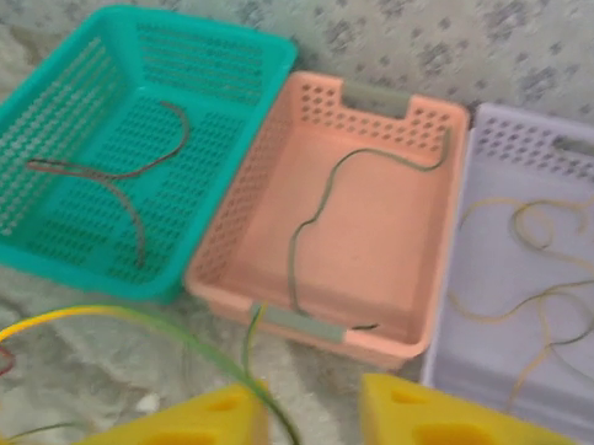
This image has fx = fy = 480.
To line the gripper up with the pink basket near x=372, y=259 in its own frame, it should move 7 centimetres right and 19 centimetres down.
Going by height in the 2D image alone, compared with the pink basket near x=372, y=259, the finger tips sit lower.
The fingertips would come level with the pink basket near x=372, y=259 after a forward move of 37 centimetres.
